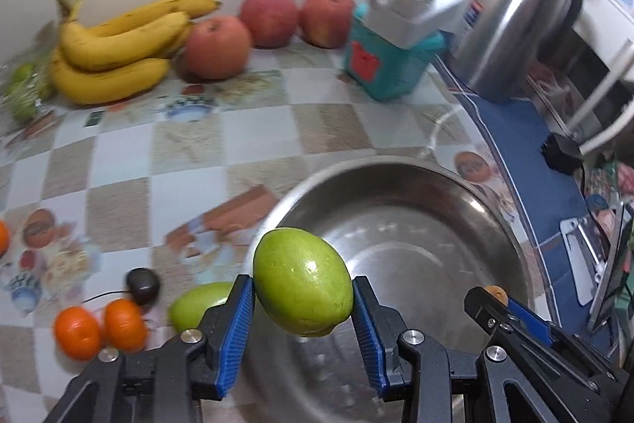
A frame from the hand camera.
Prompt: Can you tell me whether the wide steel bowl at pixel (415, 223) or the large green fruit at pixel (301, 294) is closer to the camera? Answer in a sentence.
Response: In the depth comparison of the wide steel bowl at pixel (415, 223) and the large green fruit at pixel (301, 294), the closer one is the large green fruit.

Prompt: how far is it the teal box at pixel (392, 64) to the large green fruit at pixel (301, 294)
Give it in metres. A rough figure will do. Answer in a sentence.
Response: The segment joining the teal box at pixel (392, 64) and the large green fruit at pixel (301, 294) has a length of 0.23 m.

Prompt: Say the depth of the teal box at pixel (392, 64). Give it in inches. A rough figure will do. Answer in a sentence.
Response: From the viewpoint of this photo, the teal box at pixel (392, 64) is 9 in away.

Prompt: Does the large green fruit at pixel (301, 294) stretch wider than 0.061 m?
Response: no

